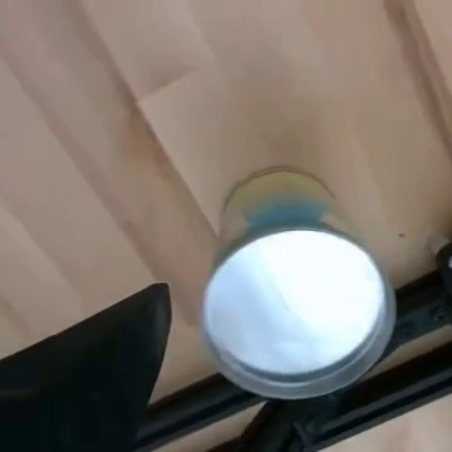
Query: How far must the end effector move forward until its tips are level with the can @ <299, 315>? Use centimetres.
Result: About 2.2cm.
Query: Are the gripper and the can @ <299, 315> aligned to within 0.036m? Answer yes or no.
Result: Yes.
